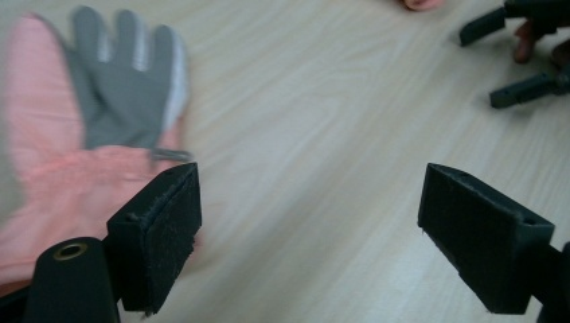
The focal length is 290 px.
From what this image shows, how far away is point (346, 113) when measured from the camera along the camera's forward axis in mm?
247

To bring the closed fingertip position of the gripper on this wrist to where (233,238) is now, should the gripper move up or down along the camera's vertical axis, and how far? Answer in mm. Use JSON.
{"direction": "down", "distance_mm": 42}

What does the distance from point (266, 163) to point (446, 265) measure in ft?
0.467

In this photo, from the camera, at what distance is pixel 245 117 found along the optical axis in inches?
9.20

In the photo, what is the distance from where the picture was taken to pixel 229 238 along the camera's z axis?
18.9cm

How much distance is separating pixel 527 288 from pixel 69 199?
0.600 feet

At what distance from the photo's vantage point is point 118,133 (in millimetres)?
173

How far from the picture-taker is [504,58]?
1.003ft

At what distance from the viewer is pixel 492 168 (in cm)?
23.7

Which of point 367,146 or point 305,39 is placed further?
point 305,39

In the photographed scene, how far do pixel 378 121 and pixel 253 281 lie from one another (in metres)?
0.161

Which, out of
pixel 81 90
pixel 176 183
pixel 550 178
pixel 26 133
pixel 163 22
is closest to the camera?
pixel 176 183

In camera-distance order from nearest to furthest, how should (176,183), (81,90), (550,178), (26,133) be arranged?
1. (176,183)
2. (26,133)
3. (81,90)
4. (550,178)

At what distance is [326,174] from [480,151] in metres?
0.138

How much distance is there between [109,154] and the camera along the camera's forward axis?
0.164 metres

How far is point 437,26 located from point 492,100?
116 mm

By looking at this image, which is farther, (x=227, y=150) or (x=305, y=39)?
(x=305, y=39)

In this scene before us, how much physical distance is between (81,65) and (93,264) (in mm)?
183

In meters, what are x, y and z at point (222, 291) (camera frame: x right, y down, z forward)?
(-0.038, 0.078, 0.174)

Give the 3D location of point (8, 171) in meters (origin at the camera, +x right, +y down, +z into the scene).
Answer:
(-0.185, 0.007, 0.194)

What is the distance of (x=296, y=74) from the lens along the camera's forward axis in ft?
0.860

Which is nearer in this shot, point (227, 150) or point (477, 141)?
point (227, 150)

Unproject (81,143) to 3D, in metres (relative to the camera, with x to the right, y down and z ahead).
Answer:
(-0.116, -0.010, 0.164)

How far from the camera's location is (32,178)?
0.151 metres

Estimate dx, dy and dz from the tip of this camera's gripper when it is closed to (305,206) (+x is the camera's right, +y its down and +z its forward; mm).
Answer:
(5, 24, 91)

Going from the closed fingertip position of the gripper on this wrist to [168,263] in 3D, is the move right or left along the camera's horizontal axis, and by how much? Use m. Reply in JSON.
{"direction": "left", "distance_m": 0.038}

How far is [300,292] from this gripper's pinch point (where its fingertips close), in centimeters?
9.8
